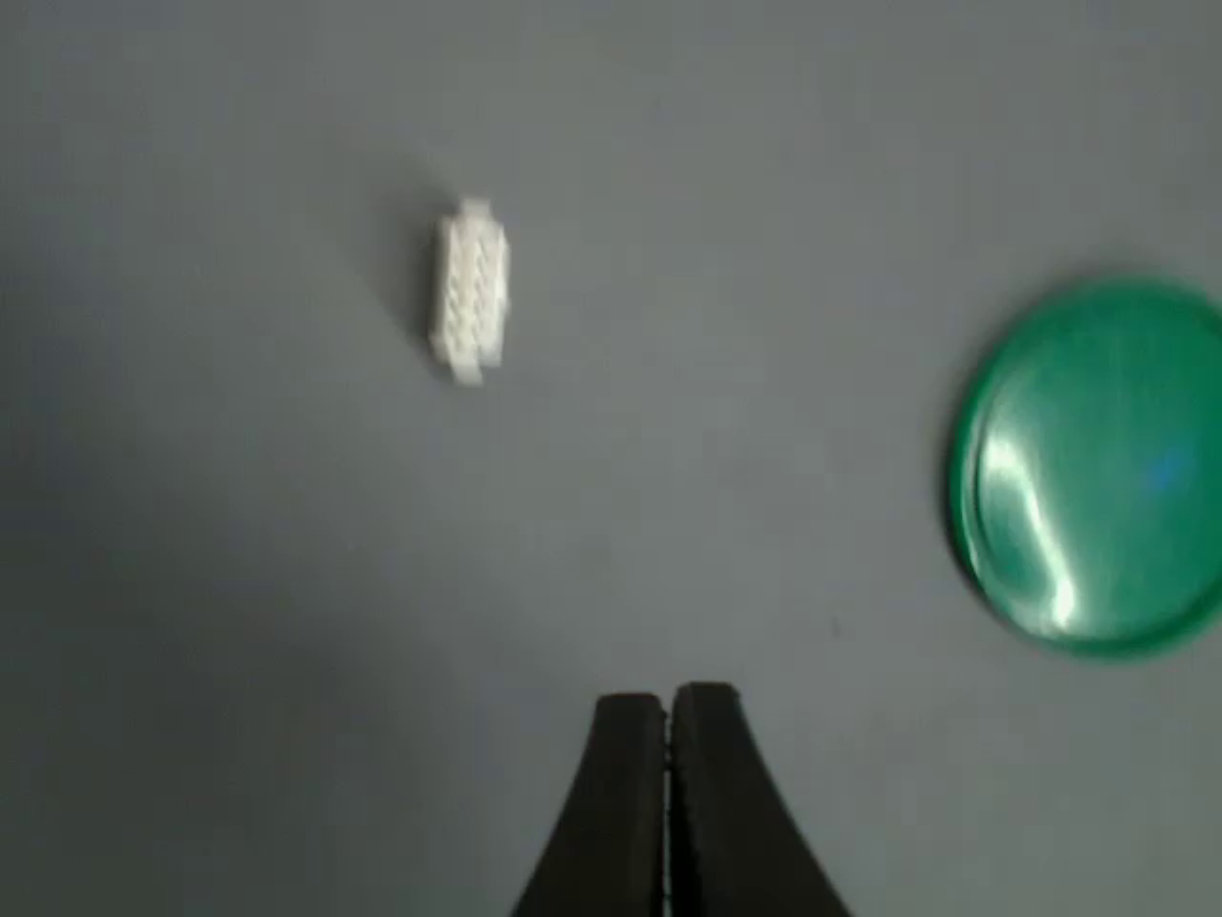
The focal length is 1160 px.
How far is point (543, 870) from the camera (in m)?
0.128
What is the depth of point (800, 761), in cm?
27.6
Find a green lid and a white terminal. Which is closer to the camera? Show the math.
Green lid: at (1089, 434), depth ≈ 27.3 cm
White terminal: at (472, 268), depth ≈ 23.1 cm
Depths: 23.1 < 27.3
Answer: white terminal
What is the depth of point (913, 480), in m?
0.270
